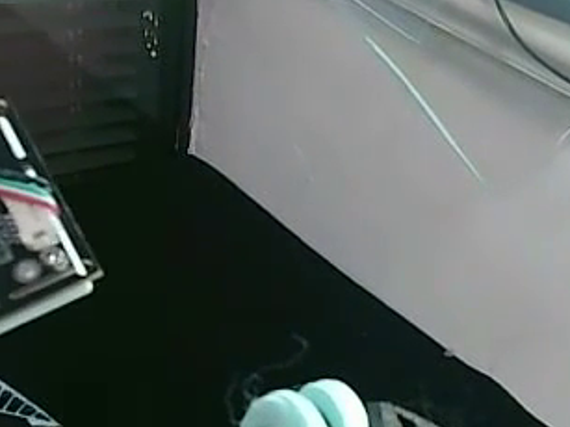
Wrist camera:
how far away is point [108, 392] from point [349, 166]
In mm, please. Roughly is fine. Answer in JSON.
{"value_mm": 250}
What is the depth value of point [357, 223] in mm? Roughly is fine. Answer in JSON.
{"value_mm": 689}
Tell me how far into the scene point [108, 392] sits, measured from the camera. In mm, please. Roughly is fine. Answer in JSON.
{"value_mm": 588}
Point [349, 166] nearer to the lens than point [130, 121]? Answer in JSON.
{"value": true}
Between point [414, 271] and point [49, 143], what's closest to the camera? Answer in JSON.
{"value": "point [414, 271]"}
